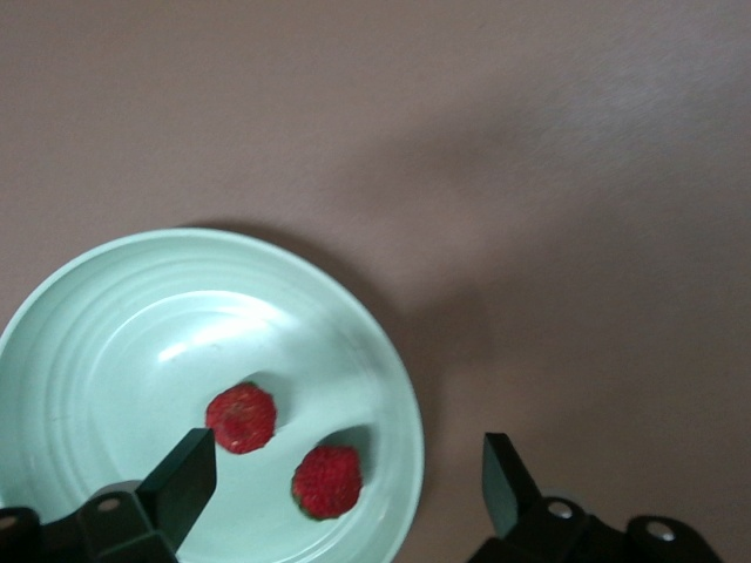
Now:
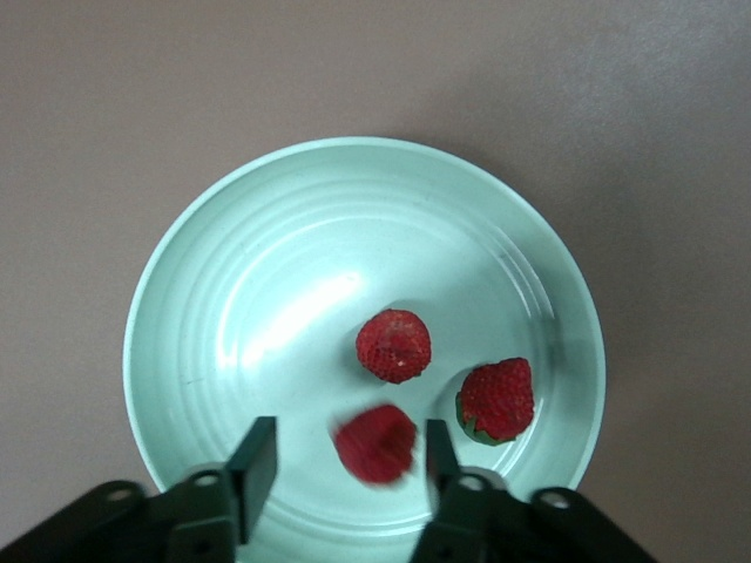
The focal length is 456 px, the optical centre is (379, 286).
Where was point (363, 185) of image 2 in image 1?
[234, 267]
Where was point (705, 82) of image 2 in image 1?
[562, 219]
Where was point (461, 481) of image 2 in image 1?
on the gripper
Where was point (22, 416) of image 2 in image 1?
out of view
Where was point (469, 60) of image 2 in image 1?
[353, 163]
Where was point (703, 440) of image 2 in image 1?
hidden
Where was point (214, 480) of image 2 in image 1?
on the gripper
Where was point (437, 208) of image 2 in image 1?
[299, 297]
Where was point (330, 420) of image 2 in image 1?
hidden
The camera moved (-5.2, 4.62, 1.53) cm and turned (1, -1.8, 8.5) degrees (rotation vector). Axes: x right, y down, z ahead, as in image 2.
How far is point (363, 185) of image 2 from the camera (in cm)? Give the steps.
Match in image 1: (234, 267)
Lens distortion: small
Without the rotation = (234, 267) rotated by (-1, 1.8, -8.5) degrees = (249, 295)
Shift in x = 249 - 363 = -114 px
Pixels from centre = 249 - 379 = -130 px
Depth = (focal length * move right - pixels from centre * move ahead) / shift = (456 * (-5.2) - (-130) * 1.53) / (-114) = (-2371.2 - (-198.9)) / (-114) = -2172.3 / (-114) = 19.1 cm
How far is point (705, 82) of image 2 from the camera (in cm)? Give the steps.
Match in image 1: (562, 219)
Lens distortion: small
Without the rotation = (562, 219) rotated by (-1, 1.8, -8.5) degrees = (567, 199)
Shift in x = 567 - 705 = -138 px
Pixels from centre = 567 - 379 = 188 px
Depth = (focal length * move right - pixels from centre * move ahead) / shift = (456 * (-5.2) - 188 * 1.53) / (-138) = (-2371.2 - 287.64) / (-138) = -2658.84 / (-138) = 19.3 cm
